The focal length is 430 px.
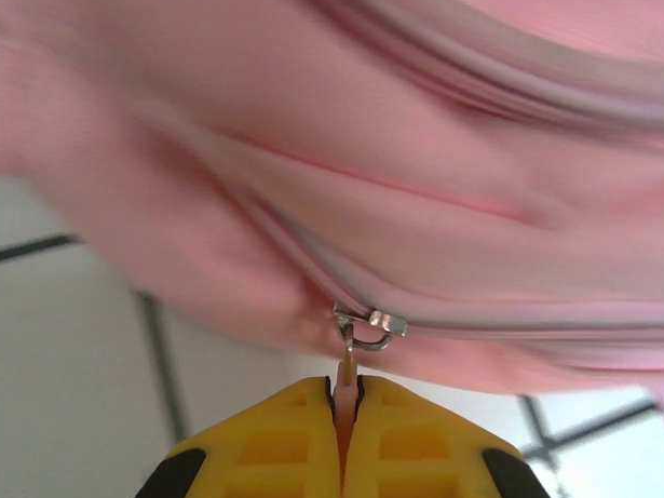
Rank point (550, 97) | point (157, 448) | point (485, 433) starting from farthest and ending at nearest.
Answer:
1. point (550, 97)
2. point (157, 448)
3. point (485, 433)

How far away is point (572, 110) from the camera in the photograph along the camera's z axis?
0.452ft

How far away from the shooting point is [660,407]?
13.3 cm

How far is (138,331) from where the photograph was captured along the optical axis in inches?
4.74

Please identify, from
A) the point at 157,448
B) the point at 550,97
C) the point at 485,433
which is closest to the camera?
the point at 485,433

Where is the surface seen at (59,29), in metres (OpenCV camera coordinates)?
(-0.079, -0.063, 0.122)

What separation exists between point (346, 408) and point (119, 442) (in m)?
0.075

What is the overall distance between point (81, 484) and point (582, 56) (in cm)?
20.2

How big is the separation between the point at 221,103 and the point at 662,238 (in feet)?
0.457

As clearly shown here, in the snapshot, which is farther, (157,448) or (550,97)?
(550,97)

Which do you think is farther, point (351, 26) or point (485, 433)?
point (351, 26)

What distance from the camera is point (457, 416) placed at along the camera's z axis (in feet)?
0.245

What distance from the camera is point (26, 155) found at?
119 mm

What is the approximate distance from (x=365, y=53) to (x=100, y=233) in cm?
9.6

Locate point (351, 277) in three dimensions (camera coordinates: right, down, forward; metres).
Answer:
(0.006, 0.008, 0.123)

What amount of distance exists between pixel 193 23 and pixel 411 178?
79 mm

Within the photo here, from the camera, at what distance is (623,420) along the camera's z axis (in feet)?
0.429

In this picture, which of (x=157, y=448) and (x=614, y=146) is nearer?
(x=157, y=448)

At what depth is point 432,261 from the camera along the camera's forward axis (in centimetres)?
12.3

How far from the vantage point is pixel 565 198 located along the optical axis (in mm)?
131

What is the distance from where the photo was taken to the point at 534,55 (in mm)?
141

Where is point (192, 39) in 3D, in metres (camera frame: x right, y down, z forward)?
(-0.041, -0.062, 0.125)

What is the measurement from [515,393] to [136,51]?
5.93 inches
